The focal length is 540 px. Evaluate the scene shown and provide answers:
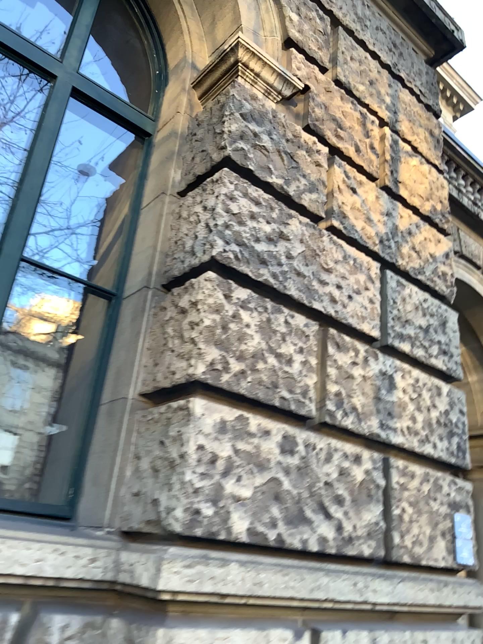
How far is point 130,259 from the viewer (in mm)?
2555

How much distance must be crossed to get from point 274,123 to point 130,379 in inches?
56.3

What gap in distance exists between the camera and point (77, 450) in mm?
2217

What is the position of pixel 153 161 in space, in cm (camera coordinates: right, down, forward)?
(-45, -79, 276)

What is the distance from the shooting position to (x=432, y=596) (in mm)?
2441

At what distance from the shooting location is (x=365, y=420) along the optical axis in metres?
2.51

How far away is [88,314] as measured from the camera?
3414 millimetres

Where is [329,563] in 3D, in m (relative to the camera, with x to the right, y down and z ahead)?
(0.35, 0.97, 2.11)

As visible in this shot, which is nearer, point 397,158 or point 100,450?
point 100,450

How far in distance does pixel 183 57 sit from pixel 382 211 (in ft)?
4.66

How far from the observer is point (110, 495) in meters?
2.01

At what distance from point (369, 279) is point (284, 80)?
1.14 meters

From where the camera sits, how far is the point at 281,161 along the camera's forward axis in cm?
258

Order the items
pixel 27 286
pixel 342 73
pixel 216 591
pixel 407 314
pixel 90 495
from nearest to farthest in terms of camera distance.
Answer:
pixel 216 591, pixel 90 495, pixel 27 286, pixel 407 314, pixel 342 73

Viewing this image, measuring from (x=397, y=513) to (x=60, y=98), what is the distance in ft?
8.21

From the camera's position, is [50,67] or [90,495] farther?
[50,67]

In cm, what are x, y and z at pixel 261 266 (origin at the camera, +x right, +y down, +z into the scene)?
(9, -21, 231)

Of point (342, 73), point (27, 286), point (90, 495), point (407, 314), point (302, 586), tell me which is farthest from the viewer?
point (342, 73)

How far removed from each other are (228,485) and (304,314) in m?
0.88

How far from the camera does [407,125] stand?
3.62m

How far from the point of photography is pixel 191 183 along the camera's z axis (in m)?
2.45

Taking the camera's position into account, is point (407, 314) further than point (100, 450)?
Yes

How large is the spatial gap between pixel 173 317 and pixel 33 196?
0.86 m
